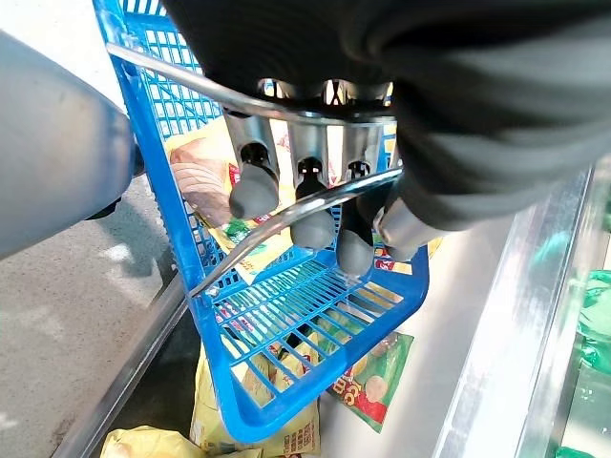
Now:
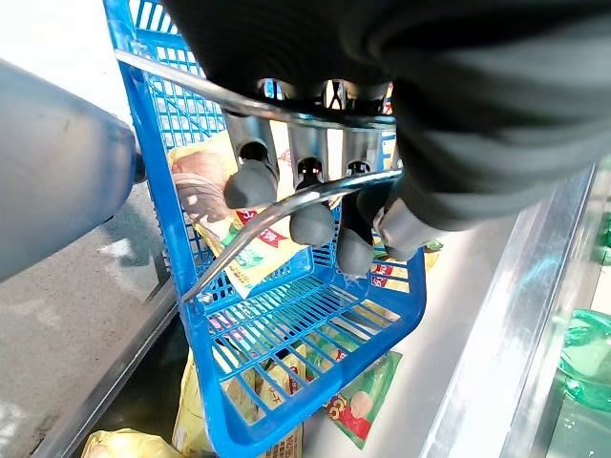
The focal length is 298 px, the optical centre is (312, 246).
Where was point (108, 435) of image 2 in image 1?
[126, 433]
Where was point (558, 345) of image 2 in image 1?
[575, 312]
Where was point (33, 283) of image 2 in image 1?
[41, 288]
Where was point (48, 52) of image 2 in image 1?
hidden
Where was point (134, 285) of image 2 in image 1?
[141, 285]
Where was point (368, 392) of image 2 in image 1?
[381, 376]
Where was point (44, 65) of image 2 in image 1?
hidden
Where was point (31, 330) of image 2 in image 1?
[41, 335]
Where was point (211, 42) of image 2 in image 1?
on the gripper
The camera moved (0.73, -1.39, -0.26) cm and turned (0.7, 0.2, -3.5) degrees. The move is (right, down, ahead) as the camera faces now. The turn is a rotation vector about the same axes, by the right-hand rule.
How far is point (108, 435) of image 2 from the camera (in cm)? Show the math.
Match in image 1: (126, 433)
Lens distortion: small
Without the rotation = (126, 433) rotated by (-0.7, -0.2, 3.5) degrees = (112, 427)
Disparity in y = 427 − 435 = -8 px, too small to triangulate
Estimated depth ≈ 41.7 cm
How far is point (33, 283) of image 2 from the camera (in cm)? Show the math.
Match in image 1: (41, 288)
Lens distortion: small
Without the rotation = (41, 288) rotated by (-0.7, -0.2, 3.5) degrees = (37, 275)
Disparity in y = 275 − 283 = -8 px, too small to triangulate
Estimated depth ≈ 51.3 cm
